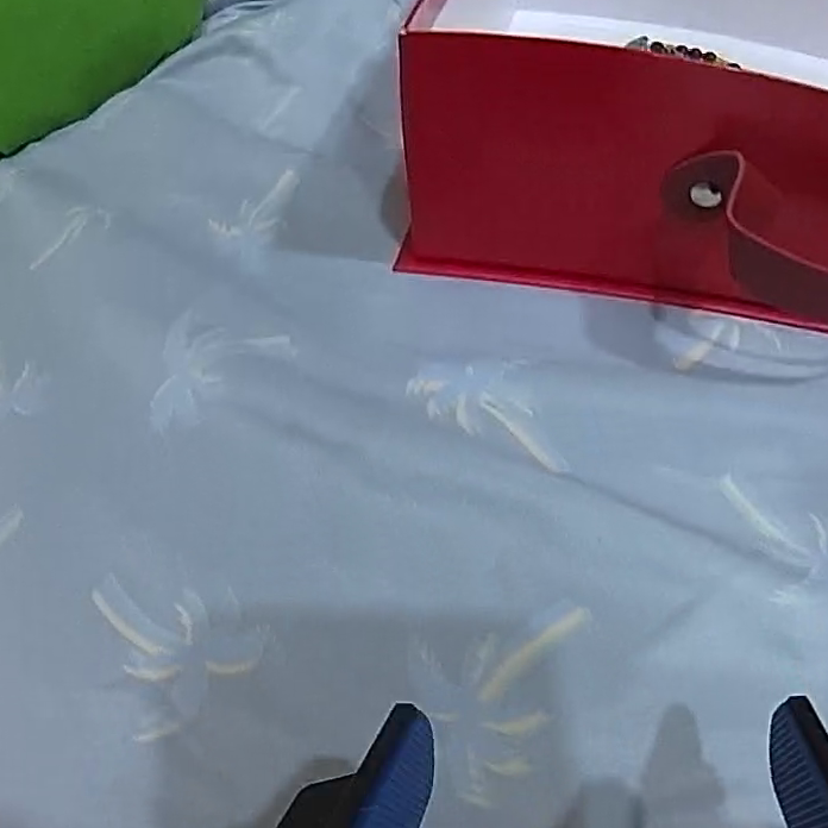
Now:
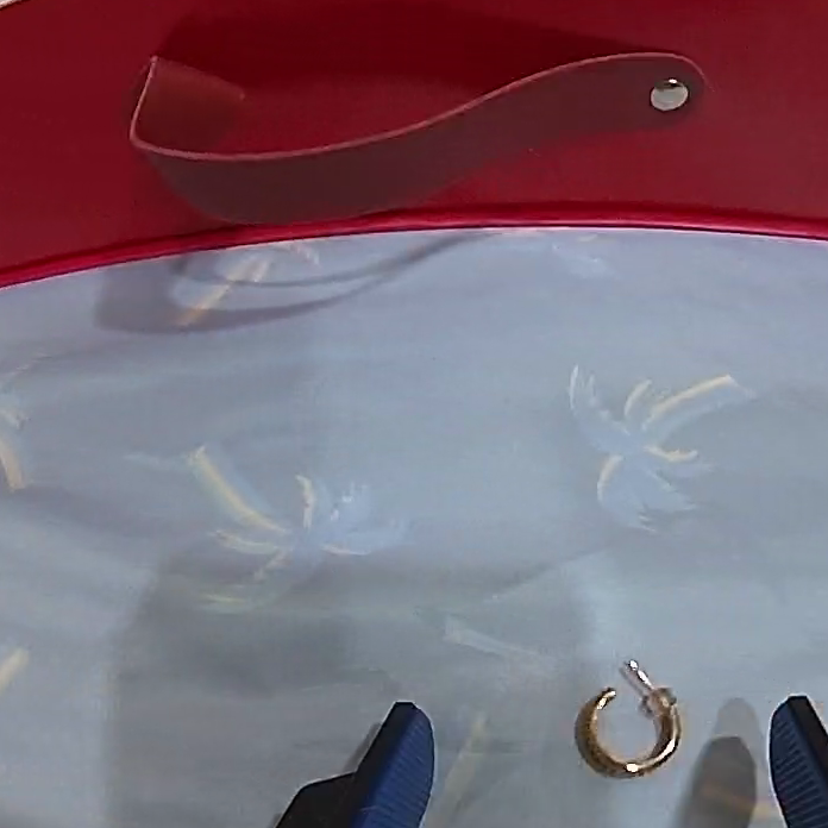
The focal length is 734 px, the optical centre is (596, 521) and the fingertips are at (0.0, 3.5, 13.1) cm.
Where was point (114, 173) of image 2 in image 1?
[606, 216]
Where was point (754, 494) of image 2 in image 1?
out of view
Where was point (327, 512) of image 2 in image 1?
out of view
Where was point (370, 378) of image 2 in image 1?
out of view
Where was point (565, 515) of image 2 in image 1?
out of view
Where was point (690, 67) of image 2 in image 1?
out of view
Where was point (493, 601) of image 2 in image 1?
out of view
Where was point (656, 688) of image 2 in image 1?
out of view
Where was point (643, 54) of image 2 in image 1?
out of view
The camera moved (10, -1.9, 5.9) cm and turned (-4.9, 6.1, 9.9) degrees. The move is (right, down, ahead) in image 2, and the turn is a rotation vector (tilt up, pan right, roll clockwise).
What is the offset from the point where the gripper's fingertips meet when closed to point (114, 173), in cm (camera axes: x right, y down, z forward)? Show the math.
In image 1: (606, 216)
Lens distortion: too large to triangulate
Depth ≈ 15.1 cm
Right of the camera ≈ -13.1 cm
Down from the camera ≈ -9.5 cm
Offset = (right, down, depth) − fingertips = (-13.1, -9.5, 15.1) − (0.0, 3.5, 13.1) = (-13.1, -13.0, 2.0) cm
Between the fingers? no
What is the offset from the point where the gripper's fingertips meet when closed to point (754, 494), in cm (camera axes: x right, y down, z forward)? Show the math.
In image 1: out of view, so can't triangulate
Depth ≈ 16.2 cm
Right of the camera = (x − centre x) × depth / focal length = (754 − 596) × 16.2 / 734 = 3.5 cm
Down from the camera = (y − centre y) × depth / focal length = (494 − 521) × 16.2 / 734 = -0.6 cm
Offset = (right, down, depth) − fingertips = (3.5, -0.6, 16.2) − (0.0, 3.5, 13.1) = (3.5, -4.1, 3.1) cm
Between the fingers? no
